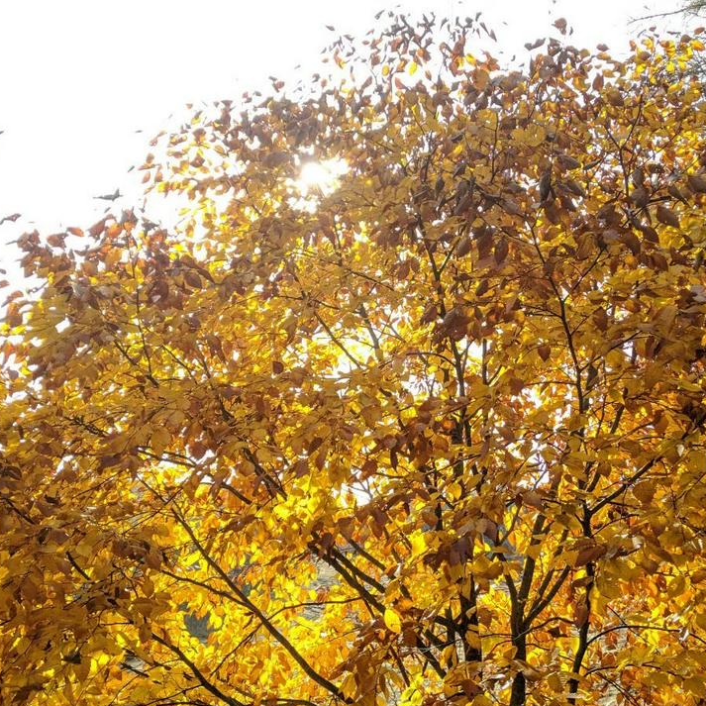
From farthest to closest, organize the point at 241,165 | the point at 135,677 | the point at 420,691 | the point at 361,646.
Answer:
the point at 241,165, the point at 135,677, the point at 420,691, the point at 361,646

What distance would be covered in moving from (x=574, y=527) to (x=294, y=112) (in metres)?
3.00

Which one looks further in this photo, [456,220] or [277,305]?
[277,305]

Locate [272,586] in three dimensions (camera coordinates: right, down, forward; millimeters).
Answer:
(-622, 1814, 4423)

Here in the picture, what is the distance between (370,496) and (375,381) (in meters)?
1.03

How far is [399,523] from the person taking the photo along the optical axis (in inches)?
153

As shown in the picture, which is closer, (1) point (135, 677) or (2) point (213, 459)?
(2) point (213, 459)

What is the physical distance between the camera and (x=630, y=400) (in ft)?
8.09

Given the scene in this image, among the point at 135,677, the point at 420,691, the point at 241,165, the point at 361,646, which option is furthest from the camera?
the point at 241,165

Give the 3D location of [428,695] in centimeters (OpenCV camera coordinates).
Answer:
(35, 159, 263)

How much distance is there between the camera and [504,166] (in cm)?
288

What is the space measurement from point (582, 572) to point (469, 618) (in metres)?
0.81

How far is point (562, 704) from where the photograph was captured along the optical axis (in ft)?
6.50

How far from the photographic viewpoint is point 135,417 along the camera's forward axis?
114 inches

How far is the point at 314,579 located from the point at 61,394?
2325 millimetres

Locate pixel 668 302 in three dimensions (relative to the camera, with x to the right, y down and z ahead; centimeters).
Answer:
(158, -25, 284)

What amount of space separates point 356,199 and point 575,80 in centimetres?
221

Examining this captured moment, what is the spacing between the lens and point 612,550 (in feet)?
6.12

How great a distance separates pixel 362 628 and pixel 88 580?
3.93 ft

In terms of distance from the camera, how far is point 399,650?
92.9 inches

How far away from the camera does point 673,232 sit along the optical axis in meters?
3.39

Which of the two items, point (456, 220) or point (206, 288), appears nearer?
point (456, 220)

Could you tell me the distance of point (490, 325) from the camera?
272cm
